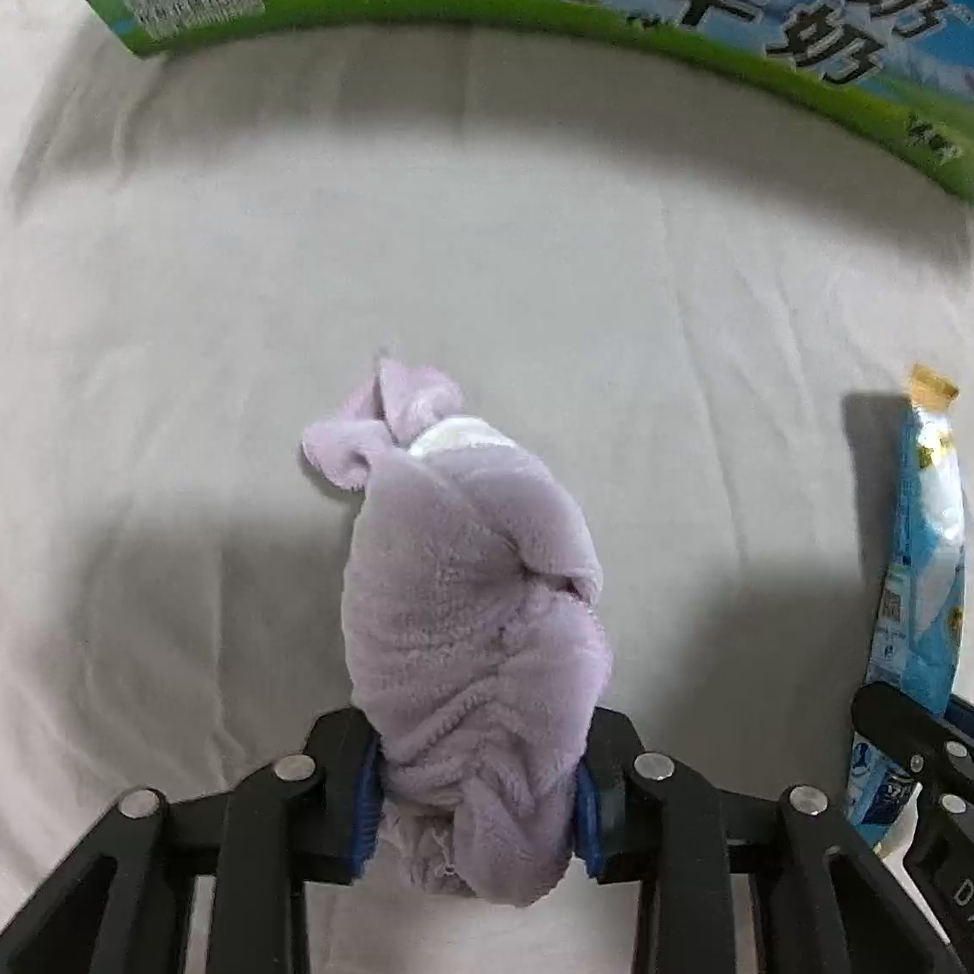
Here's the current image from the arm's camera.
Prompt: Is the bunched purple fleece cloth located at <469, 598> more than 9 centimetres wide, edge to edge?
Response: no

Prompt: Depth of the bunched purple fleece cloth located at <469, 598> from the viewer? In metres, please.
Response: Close to 0.087 metres.

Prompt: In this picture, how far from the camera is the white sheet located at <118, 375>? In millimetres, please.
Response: Approximately 159 millimetres.

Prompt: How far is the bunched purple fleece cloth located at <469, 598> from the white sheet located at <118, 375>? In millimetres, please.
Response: Just about 163 millimetres.

